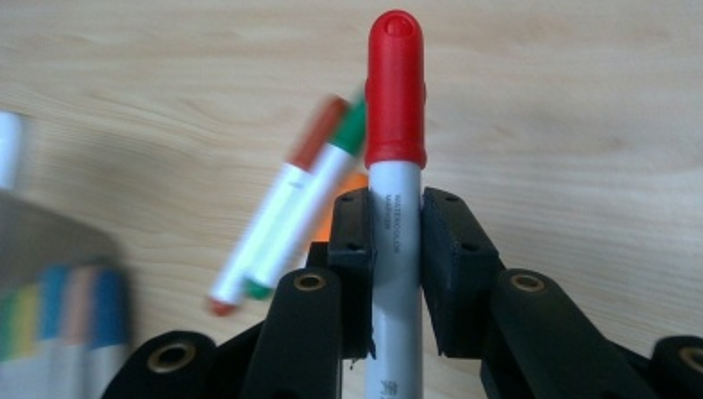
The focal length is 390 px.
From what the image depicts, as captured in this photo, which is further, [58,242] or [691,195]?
[58,242]

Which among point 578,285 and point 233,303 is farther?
point 233,303

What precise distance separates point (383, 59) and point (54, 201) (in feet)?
1.019

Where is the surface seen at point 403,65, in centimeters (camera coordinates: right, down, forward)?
(1.5, -3.8, 10.9)

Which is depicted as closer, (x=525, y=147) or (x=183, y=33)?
(x=525, y=147)

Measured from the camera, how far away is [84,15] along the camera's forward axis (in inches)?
15.17

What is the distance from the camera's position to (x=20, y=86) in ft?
1.258

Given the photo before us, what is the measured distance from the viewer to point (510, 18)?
211 mm

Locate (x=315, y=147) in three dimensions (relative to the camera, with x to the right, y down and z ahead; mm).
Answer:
(-19, -28, 212)

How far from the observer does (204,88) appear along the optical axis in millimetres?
284

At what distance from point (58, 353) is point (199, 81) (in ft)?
0.645

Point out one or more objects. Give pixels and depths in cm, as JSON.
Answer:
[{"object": "red-capped white marker", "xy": [394, 170], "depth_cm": 10.2}]

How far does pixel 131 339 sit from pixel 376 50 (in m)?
0.222

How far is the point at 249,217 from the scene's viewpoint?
230 mm

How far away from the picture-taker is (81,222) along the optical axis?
11.18 inches

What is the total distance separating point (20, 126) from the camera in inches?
13.75

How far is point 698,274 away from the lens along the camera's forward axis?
14.5cm

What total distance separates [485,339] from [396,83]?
69 mm
